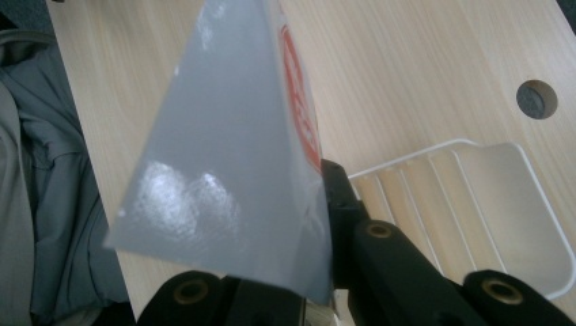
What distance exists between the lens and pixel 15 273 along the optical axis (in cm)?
33.4

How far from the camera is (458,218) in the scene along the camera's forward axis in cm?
28.0

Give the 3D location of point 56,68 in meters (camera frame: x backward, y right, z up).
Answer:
(-0.405, -0.319, 0.130)

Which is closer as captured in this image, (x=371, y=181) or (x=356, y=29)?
(x=371, y=181)

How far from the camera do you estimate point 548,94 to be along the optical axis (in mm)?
356

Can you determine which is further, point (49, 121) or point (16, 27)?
point (16, 27)

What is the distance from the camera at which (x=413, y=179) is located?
0.294m

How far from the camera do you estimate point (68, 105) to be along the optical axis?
1.304 feet

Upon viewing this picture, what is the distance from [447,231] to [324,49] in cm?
24.3

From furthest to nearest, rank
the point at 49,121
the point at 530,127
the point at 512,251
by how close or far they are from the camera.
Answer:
1. the point at 49,121
2. the point at 530,127
3. the point at 512,251

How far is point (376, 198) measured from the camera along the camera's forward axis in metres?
0.300

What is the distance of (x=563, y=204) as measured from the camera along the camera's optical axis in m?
0.335

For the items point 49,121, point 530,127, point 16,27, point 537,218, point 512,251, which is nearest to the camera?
point 537,218

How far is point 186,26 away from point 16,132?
0.243 metres

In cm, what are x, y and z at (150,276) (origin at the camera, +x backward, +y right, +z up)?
(-31.1, -14.5, -12.0)

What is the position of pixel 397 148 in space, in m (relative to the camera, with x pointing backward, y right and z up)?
(-0.340, 0.126, 0.016)

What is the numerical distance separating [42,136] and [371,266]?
44.7cm

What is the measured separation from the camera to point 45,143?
36.4 cm

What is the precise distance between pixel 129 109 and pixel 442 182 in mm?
348

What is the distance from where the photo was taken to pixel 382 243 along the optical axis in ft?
0.224

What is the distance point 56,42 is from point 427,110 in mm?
563

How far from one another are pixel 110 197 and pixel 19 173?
0.130 meters
